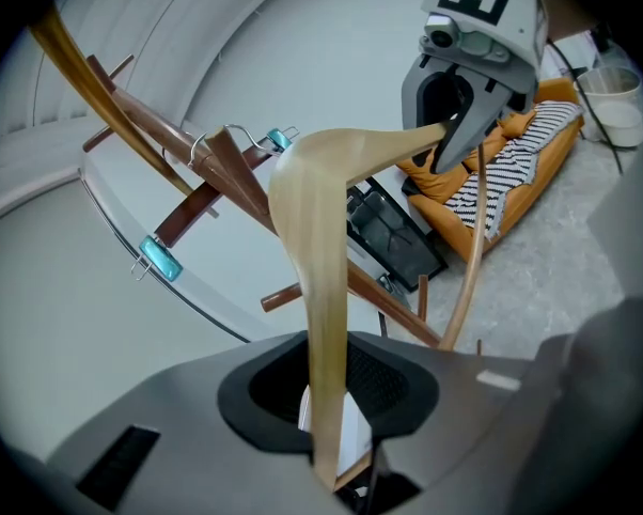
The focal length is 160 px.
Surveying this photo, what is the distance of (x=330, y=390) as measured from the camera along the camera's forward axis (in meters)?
0.087

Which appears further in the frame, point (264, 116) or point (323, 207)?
point (264, 116)

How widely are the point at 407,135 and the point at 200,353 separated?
2.985 ft

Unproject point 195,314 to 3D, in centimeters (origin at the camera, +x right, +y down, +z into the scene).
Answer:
(-59.7, 27.8, 63.2)

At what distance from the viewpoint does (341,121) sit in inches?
40.57

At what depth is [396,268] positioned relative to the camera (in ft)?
3.952

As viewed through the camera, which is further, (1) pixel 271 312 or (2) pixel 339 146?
(1) pixel 271 312

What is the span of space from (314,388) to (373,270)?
1.504 metres

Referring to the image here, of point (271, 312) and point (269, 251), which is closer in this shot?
point (271, 312)

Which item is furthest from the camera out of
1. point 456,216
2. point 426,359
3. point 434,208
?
point 434,208

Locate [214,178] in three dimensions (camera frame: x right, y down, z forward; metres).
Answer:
(-0.115, -0.084, 0.143)

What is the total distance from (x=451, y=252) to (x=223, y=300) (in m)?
1.607

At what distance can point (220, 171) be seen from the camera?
14.1 cm

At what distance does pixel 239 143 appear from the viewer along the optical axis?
1158mm

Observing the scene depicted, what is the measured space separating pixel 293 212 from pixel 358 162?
0.179ft

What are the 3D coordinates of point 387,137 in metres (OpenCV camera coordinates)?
(0.051, -0.093, 0.102)

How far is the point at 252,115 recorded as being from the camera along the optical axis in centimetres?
103.3

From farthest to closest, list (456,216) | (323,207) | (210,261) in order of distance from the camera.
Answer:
(456,216)
(210,261)
(323,207)

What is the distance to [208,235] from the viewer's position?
0.693 m

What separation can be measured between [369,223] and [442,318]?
874 mm

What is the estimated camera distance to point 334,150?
95 mm

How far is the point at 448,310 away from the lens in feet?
3.184

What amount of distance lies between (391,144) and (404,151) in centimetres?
1.2
